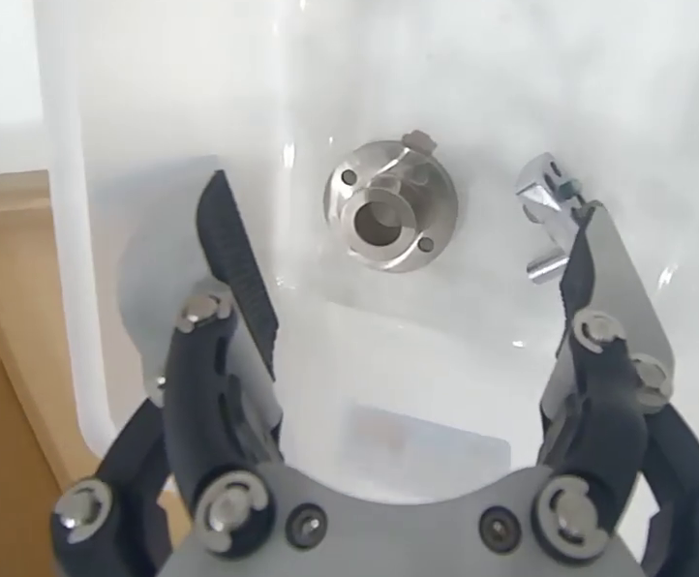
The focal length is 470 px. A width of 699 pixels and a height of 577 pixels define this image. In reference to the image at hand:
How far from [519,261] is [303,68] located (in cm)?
12.0

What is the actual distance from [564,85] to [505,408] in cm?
14.9

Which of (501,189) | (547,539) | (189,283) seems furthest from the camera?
(501,189)

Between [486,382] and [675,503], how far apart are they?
14.7 centimetres

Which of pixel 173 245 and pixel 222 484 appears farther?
pixel 173 245

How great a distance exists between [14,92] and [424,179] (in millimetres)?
208

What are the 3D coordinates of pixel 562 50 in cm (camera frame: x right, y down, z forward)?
(7.6, -8.3, 14.9)

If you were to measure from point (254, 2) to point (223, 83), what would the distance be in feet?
0.11

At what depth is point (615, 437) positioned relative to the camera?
0.248 ft

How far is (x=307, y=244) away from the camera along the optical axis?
0.21 m

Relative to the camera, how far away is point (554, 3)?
0.466ft

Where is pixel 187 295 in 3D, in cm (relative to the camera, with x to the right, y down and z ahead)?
(-3.4, 0.1, 10.0)

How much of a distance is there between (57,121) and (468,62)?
0.13 m

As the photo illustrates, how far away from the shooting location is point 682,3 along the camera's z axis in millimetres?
131

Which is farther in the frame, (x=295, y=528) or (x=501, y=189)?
(x=501, y=189)

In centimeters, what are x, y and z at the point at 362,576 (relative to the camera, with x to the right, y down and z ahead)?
(0.2, 3.6, 6.3)

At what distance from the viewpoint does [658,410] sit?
0.280ft

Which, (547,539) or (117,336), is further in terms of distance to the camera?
(117,336)

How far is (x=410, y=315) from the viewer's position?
0.714 ft

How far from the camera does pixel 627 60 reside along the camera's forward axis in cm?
14.4

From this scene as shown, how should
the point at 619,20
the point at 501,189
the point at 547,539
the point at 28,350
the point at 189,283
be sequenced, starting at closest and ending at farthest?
the point at 547,539
the point at 189,283
the point at 619,20
the point at 501,189
the point at 28,350

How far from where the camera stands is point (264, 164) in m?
0.20

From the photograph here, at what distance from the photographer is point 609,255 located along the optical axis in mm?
108
